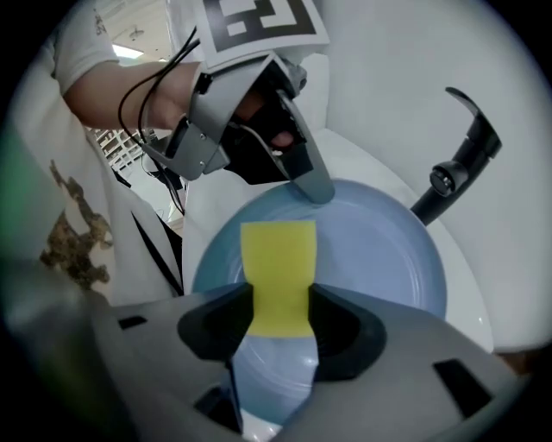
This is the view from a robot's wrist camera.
what's the real distance the surface at [266, 310] to the yellow scrubber at pixel [278, 268]
Measure in centimeters. Use a full sentence. Between the surface at [266, 310] and the yellow scrubber at pixel [278, 268], the distance is 3.8 centimeters.
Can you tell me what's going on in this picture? A gripper holds a sponge over a round plate while a person's hand, fitted with another gripper device, reaches in at the plate's edge.
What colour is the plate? The plate is light blue.
farther from camera: the surface at [351, 224] than the surface at [305, 257]? (yes/no) Yes
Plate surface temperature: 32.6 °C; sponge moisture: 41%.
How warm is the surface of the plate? 32.6 °C
camera to the yellow scrubber at pixel [278, 268] distance pls
Measure in centimeters. Use a full sentence. The distance from the camera to the yellow scrubber at pixel [278, 268] is 9.6 centimeters.
Which one is closer up, the surface at [314, 272] or the surface at [266, 216]? Use a full sentence. Weighing the surface at [314, 272] against the surface at [266, 216] for camera distance, the nearer is the surface at [314, 272].
